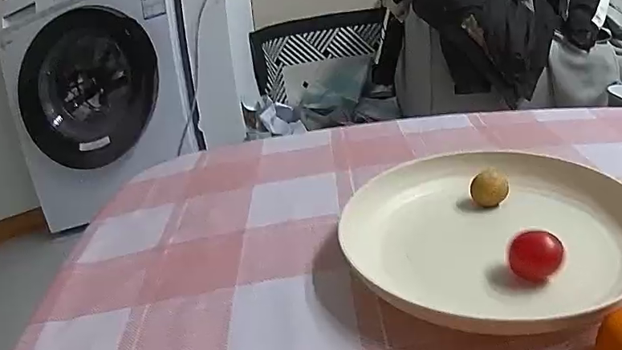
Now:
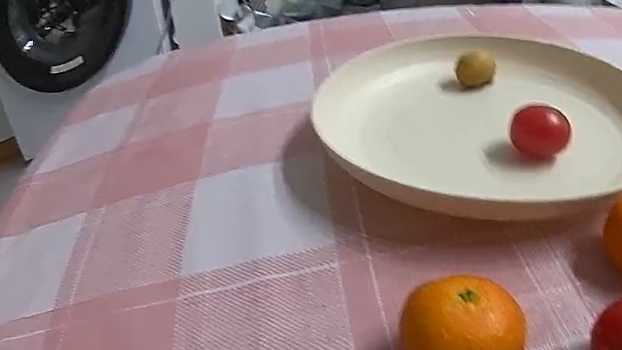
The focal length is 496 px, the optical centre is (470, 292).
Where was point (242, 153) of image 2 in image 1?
[276, 264]
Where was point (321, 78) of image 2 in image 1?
[345, 194]
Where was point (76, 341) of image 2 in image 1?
out of view
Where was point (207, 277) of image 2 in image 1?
out of view
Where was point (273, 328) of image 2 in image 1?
out of view
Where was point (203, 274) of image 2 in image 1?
out of view
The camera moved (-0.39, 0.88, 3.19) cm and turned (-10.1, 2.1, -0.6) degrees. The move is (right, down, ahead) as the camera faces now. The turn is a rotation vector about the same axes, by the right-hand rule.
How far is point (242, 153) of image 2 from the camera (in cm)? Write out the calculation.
In image 1: (276, 264)
Lens distortion: too large to triangulate
Depth by eye: about 25.4 cm
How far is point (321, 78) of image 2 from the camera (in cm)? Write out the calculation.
In image 1: (345, 194)
Lens distortion: too large to triangulate
Depth by eye: about 32.2 cm
